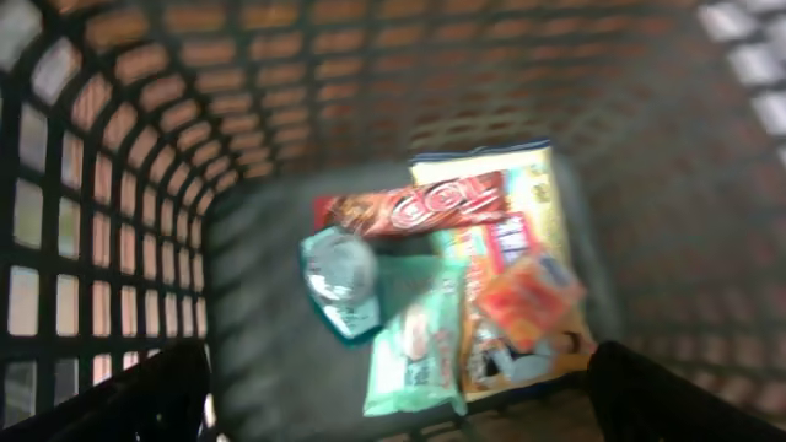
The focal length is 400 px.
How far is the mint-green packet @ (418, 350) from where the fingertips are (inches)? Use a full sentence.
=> Measured from the fingertips, the mint-green packet @ (418, 350) is 8.9 inches away.
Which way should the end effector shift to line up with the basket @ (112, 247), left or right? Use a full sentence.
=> To reach the basket @ (112, 247), the hand has to go left.
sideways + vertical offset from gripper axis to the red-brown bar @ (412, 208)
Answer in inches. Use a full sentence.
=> The in-plane displacement from the gripper axis to the red-brown bar @ (412, 208) amounts to 0.6 inches right and 2.8 inches down.
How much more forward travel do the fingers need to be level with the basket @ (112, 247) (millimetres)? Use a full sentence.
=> The approach-axis offset between the TCP and the basket @ (112, 247) is 116 millimetres.
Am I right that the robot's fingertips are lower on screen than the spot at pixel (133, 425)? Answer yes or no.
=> No.
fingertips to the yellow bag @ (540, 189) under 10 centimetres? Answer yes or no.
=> no
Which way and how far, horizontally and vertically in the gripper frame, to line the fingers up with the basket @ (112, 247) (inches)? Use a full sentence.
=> The sideways and vertical offset from the gripper's axis to the basket @ (112, 247) is 6.1 inches left and 1.4 inches down.
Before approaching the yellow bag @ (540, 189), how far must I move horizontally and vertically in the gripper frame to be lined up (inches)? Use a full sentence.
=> Aligning the claw with the yellow bag @ (540, 189) in the gripper's own frame takes 5.2 inches right and 2.4 inches down.
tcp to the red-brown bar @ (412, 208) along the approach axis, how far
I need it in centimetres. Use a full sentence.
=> For the fingertips to be even with the red-brown bar @ (412, 208), the arm must advance 25.0 centimetres.
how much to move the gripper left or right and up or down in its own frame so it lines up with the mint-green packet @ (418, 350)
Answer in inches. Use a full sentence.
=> In the tool frame, pointing the fingers straight at the mint-green packet @ (418, 350) calls for a shift of 0.7 inches right and 6.1 inches down.
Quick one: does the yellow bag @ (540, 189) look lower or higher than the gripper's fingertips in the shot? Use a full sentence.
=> In the shot, the yellow bag @ (540, 189) appears higher than the gripper's fingertips.
